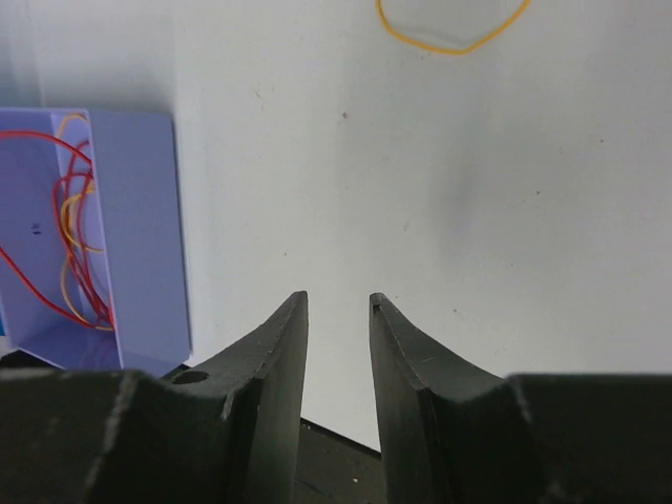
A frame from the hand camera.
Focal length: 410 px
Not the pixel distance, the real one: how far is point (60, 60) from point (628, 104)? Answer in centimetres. 44.5
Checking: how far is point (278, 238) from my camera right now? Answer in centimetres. 31.3
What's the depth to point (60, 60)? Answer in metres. 0.370
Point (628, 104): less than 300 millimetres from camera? yes
